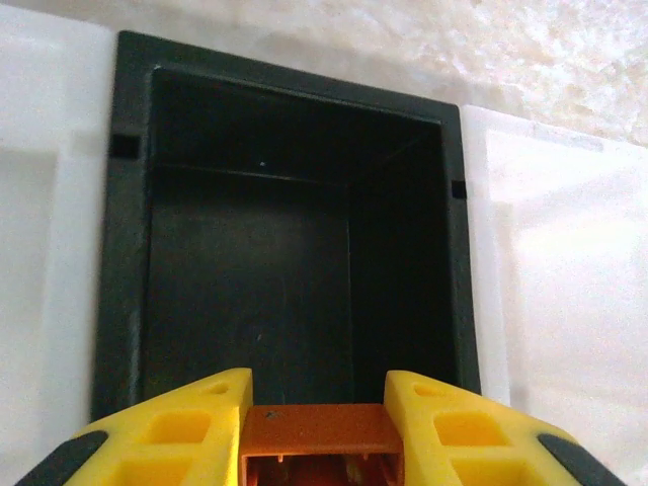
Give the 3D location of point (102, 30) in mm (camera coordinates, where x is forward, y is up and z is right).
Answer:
(108, 59, -59)

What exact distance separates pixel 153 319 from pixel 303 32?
6.85 inches

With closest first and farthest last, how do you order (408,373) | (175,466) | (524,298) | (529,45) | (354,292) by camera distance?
(175,466)
(408,373)
(354,292)
(524,298)
(529,45)

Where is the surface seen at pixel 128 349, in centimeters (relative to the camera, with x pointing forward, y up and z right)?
(9.8, -2.6, -4.7)

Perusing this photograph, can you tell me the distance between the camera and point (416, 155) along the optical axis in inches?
6.25

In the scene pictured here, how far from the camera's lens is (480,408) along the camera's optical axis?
0.237ft

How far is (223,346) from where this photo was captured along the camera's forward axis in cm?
17.9

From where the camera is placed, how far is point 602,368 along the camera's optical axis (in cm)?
20.5

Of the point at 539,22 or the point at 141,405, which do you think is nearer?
the point at 141,405

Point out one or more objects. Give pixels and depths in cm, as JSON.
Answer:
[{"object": "black tray", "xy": [130, 253], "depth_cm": 10.2}]

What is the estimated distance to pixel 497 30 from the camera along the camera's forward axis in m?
0.289

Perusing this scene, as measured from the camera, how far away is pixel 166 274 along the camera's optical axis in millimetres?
175

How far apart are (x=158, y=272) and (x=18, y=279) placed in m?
0.052

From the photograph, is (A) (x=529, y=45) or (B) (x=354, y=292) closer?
(B) (x=354, y=292)

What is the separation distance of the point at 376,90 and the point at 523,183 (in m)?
0.126

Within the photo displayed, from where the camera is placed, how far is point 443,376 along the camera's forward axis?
14.1 cm

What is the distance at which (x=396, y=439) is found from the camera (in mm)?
73

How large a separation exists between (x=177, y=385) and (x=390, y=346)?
92 millimetres
